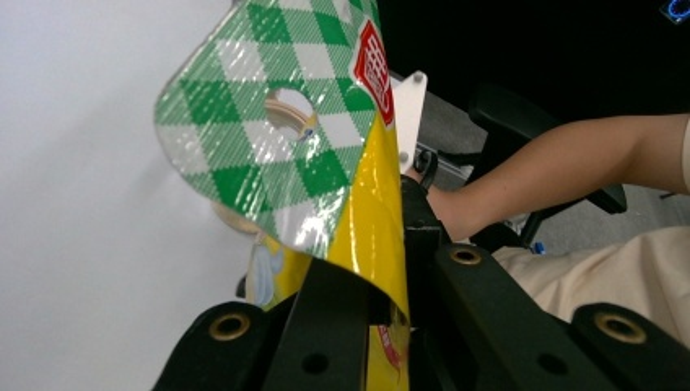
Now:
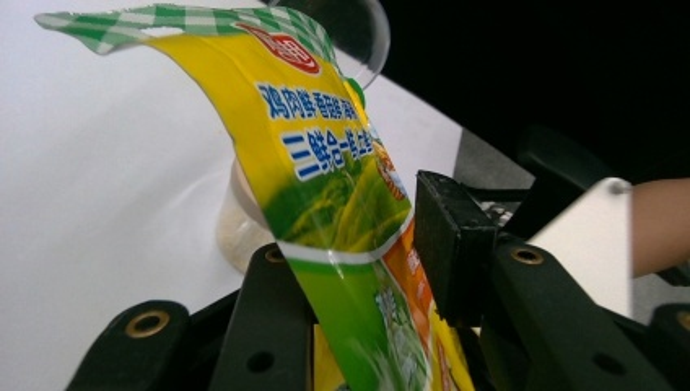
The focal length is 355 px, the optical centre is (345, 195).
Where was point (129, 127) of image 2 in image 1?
[124, 118]
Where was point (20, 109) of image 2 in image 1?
[28, 111]
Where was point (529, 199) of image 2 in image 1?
[484, 153]
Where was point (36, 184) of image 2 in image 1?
[55, 172]
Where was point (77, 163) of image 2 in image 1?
[85, 152]
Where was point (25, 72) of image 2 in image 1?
[25, 78]
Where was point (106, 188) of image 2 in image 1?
[113, 170]
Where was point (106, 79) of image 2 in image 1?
[97, 77]
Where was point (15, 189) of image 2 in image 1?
[38, 177]
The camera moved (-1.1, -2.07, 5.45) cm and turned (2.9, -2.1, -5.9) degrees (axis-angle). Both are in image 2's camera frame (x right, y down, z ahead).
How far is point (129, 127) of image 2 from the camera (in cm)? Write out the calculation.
Match in image 1: (124, 118)
Lens distortion: small
Without the rotation = (124, 118) rotated by (-2.9, 2.1, 5.9) degrees = (152, 117)
Disparity in x = 152 - 129 = 23 px
Pixels from centre = 152 - 345 = -193 px
Depth = (focal length × move right - pixels from centre × move ahead) / disparity = (355 × (-1.1) - (-193) × 5.45) / 23 = (-390.5 - (-1051.85)) / 23 = 661.35 / 23 = 28.8 cm
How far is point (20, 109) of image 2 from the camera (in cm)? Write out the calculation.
Match in image 1: (28, 111)
Lens distortion: small
Without the rotation = (28, 111) rotated by (-2.9, 2.1, 5.9) degrees = (63, 102)
Disparity in x = 63 - 20 = 43 px
Pixels from centre = 63 - 345 = -282 px
Depth = (focal length × move right - pixels from centre × move ahead) / disparity = (355 × (-1.1) - (-282) × 5.45) / 43 = (-390.5 - (-1536.9)) / 43 = 1146.4 / 43 = 26.7 cm
